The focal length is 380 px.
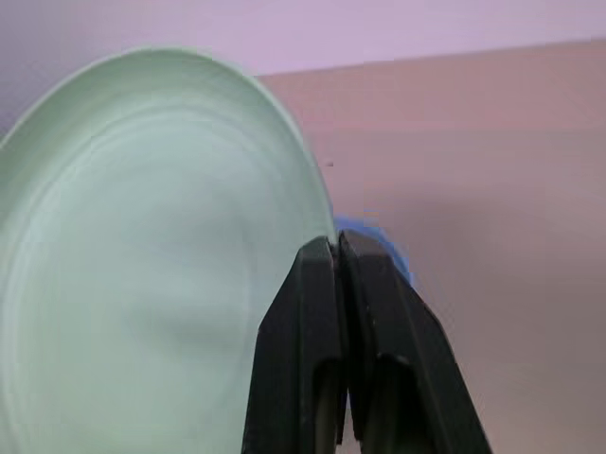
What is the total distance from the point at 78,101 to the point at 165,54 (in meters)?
0.048

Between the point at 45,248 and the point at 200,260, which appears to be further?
the point at 45,248

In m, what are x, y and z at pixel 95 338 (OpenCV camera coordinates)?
(-0.083, 0.046, 0.153)

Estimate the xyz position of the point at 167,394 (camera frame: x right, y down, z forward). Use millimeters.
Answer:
(-47, 61, 134)

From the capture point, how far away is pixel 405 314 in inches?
2.59

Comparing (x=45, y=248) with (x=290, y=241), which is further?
(x=45, y=248)

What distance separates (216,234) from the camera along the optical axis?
0.136 metres

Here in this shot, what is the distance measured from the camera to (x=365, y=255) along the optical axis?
7.8cm

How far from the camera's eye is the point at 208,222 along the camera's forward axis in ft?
0.454

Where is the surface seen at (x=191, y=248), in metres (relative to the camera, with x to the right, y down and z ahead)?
(-0.039, 0.008, 0.140)

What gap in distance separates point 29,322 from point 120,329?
1.99 inches

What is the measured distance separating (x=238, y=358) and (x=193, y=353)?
1.8 cm

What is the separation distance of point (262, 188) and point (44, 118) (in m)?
0.113

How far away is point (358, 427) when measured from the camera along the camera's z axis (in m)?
0.070

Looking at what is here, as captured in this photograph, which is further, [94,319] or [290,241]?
[94,319]

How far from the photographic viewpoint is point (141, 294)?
146 millimetres

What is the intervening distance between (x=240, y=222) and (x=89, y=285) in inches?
3.07

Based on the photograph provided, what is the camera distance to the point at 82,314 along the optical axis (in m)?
0.157

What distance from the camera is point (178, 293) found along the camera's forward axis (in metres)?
0.138

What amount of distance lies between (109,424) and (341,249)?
0.393ft

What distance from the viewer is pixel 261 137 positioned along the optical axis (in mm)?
131
